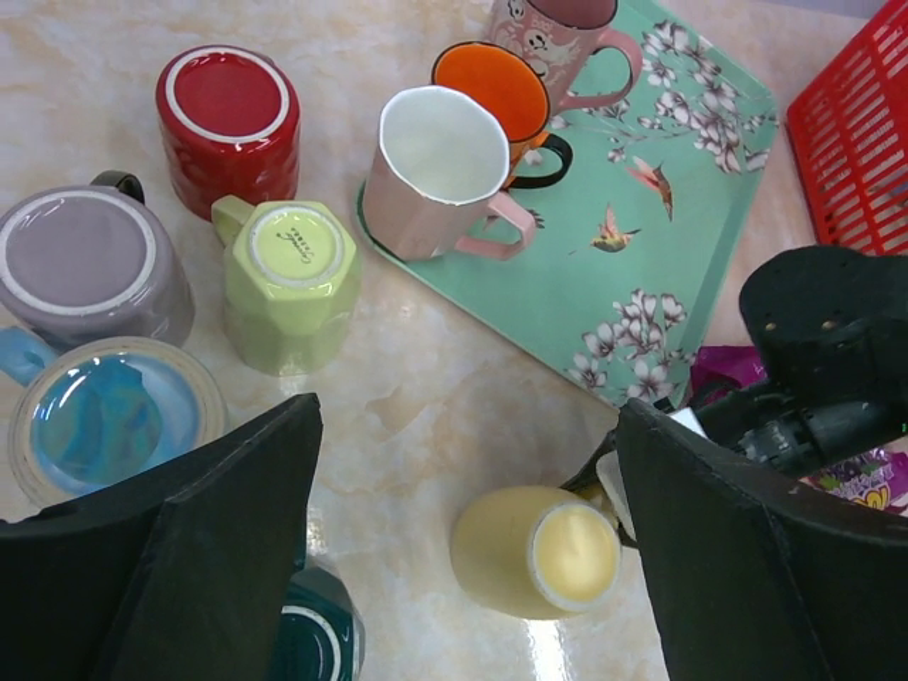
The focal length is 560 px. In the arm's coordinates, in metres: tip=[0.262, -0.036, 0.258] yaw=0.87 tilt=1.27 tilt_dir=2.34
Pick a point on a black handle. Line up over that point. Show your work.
Black handle: at (121, 180)
Spot straight below the gripper: (358, 501)
Offset right in the picture ≈ -0.160 m
Offset up in the picture ≈ 0.168 m
Picture right, in the arm's axes = (cos(yaw), sin(yaw)) = (cos(0.87), sin(0.87)) = (0.645, 0.764)
Picture up, in the arm's axes = (-sin(yaw), cos(yaw)) = (-0.764, 0.645)
Move = offset right * picture right + offset up * picture up = -0.160 * (0.645, 0.764) + 0.168 * (-0.764, 0.645) = (-0.232, -0.014) m
Target = tip + move = (0.262, -0.036) + (-0.232, -0.014) = (0.030, -0.050) m
Distance to move = sqrt((-0.232)^2 + (-0.014)^2) = 0.232 m
Lined up before moving (within 0.02 m)? 0.232 >= 0.02, so no
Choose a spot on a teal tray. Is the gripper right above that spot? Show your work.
Teal tray: at (616, 319)
Spot straight below the gripper: (358, 501)
Offset right in the picture ≈ 0.205 m
Offset up in the picture ≈ 0.155 m
Picture right, in the arm's axes = (cos(yaw), sin(yaw)) = (cos(0.87), sin(0.87)) = (0.645, 0.764)
Picture up, in the arm's axes = (-sin(yaw), cos(yaw)) = (-0.764, 0.645)
Move = offset right * picture right + offset up * picture up = 0.205 * (0.645, 0.764) + 0.155 * (-0.764, 0.645) = (0.014, 0.257) m
Target = tip + move = (0.262, -0.036) + (0.014, 0.257) = (0.276, 0.221) m
Distance to move = sqrt(0.014^2 + 0.257^2) = 0.257 m
Lined up (within 0.02 m)? 0.257 >= 0.02, so no
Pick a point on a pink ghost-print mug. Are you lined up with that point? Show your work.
Pink ghost-print mug: at (556, 34)
Spot straight below the gripper: (358, 501)
Offset right in the picture ≈ 0.103 m
Offset up in the picture ≈ 0.314 m
Picture right, in the arm's axes = (cos(yaw), sin(yaw)) = (cos(0.87), sin(0.87)) = (0.645, 0.764)
Picture up, in the arm's axes = (-sin(yaw), cos(yaw)) = (-0.764, 0.645)
Move = offset right * picture right + offset up * picture up = 0.103 * (0.645, 0.764) + 0.314 * (-0.764, 0.645) = (-0.173, 0.281) m
Target = tip + move = (0.262, -0.036) + (-0.173, 0.281) = (0.089, 0.245) m
Distance to move = sqrt((-0.173)^2 + 0.281^2) = 0.330 m
Lined up (within 0.02 m)? 0.330 >= 0.02, so no
